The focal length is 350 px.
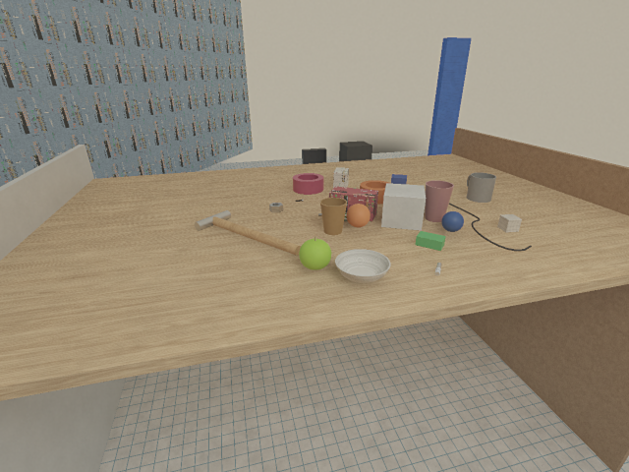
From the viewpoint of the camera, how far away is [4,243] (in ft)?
2.78

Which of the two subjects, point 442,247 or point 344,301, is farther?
point 442,247

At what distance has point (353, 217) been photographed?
948 mm

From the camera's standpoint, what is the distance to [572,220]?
101.6 cm

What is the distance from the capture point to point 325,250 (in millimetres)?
747

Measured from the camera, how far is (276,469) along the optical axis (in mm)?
1197

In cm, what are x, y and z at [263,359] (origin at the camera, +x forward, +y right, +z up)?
(165.4, -24.1, -58.7)

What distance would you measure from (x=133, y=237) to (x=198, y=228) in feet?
0.55

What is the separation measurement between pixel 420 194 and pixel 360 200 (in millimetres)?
166

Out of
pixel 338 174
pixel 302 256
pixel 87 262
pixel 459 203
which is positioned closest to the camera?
pixel 302 256

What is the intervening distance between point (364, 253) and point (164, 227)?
0.58 m

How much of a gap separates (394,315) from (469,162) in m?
1.28

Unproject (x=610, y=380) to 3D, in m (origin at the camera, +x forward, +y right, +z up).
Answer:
(1.154, 0.984, -0.478)

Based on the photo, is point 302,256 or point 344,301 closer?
point 344,301

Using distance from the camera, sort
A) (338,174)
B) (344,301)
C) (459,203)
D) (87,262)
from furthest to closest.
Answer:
(338,174) > (459,203) > (87,262) > (344,301)

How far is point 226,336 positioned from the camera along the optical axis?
1.915ft

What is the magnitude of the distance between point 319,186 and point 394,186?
322mm

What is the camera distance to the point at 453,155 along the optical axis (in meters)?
1.79

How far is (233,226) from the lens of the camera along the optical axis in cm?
94.2

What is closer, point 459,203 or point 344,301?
point 344,301

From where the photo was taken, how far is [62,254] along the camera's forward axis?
2.797ft

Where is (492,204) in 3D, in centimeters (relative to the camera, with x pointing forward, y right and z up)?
(114.7, 58.8, 10.5)

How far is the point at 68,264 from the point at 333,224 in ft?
2.10
